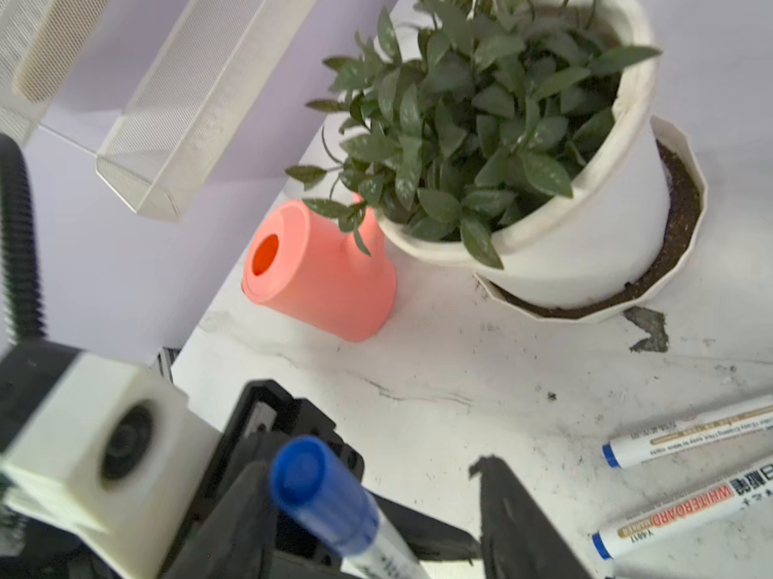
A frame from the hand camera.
Input: Which gripper side, right or left, should face away from the potted plant for a sideways push, as the camera sees it?
Output: left
Input: If the plant pot at 584,245 were slid straight up to the top edge of the photo, would it still be in the right half?
Output: yes
